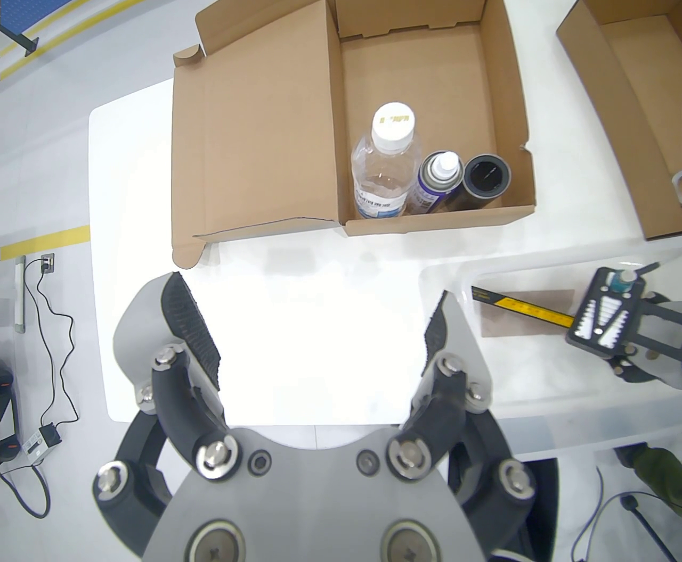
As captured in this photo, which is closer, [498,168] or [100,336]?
[498,168]

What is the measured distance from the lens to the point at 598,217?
30.8 centimetres

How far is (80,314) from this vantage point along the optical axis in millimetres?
1348

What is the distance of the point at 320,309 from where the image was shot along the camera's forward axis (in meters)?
0.37

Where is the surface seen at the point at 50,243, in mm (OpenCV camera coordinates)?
(-1656, -248, 1438)

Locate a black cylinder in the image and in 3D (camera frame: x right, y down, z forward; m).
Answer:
(485, 178), at (0.186, -0.122, 0.284)

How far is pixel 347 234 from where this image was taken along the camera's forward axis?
351 millimetres

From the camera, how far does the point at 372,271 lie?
1.185 feet

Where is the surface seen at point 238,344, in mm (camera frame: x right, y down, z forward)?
(-132, 95, 398)

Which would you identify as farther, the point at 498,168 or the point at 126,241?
the point at 126,241

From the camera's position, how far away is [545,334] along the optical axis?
319 mm

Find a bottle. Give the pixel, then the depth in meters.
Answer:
(386, 159), 0.205 meters

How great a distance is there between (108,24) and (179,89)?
6.848 ft

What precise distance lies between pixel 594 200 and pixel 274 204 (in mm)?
423

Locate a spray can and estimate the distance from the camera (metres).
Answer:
(438, 181), 0.251 metres

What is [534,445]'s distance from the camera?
1.048 feet

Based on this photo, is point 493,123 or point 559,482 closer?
point 493,123

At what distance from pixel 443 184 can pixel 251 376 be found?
0.36 m

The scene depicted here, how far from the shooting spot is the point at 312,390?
0.38 metres
